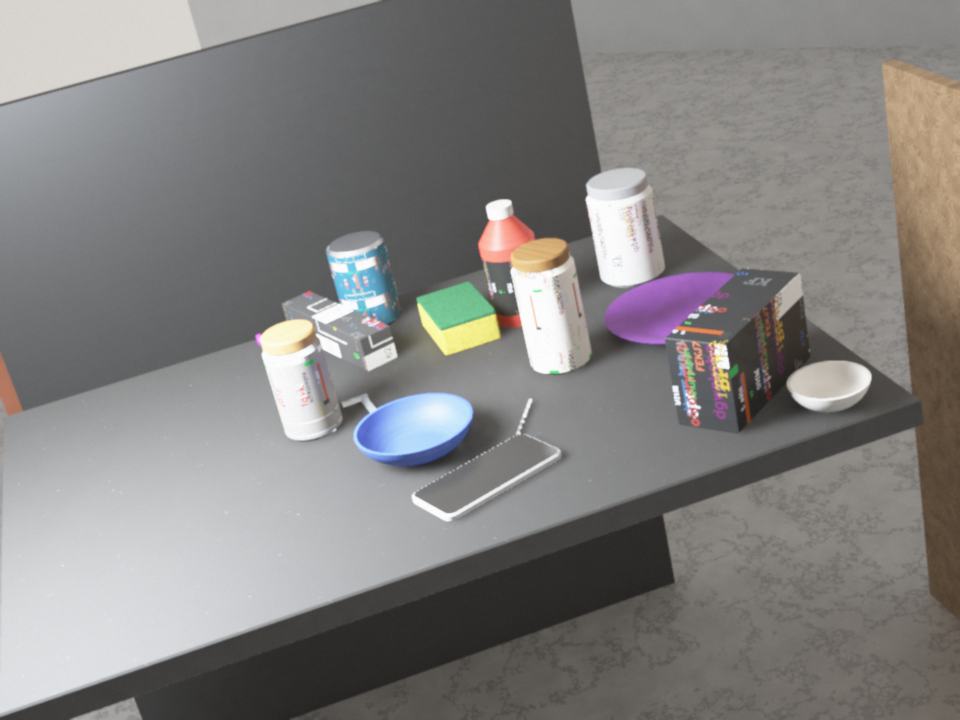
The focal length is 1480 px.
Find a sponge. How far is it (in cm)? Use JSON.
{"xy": [458, 318], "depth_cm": 176.4}
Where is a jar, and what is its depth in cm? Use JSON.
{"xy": [301, 380], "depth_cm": 160.5}
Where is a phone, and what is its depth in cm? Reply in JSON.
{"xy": [486, 477], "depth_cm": 147.7}
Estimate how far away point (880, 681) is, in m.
2.277
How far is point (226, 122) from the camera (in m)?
2.094
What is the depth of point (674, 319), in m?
1.721
